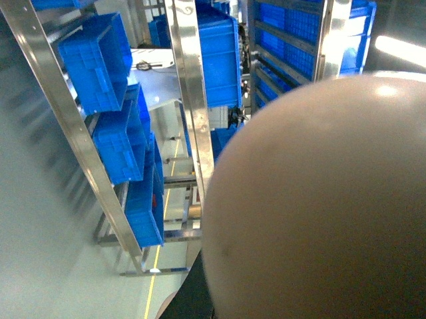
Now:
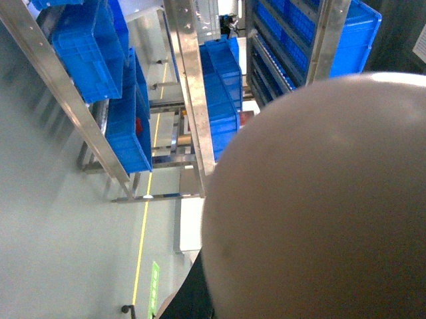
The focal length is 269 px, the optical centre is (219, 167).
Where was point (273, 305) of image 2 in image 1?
on the gripper
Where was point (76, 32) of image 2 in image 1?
[112, 129]
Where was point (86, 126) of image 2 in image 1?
[109, 204]
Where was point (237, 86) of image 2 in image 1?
hidden
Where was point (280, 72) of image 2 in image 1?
hidden
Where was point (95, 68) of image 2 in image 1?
[124, 156]
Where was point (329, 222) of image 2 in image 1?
on the gripper
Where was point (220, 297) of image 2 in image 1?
on the gripper
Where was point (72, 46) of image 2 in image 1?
[108, 140]
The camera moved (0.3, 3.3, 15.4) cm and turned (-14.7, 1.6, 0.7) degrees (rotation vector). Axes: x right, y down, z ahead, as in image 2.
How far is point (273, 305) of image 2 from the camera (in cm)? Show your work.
Same point in image 1: it moves with the camera, so can't triangulate
Depth by eye ~ 6.3 cm
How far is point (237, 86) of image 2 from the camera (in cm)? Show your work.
Same point in image 1: hidden, so can't triangulate
Depth by eye ~ 173.9 cm
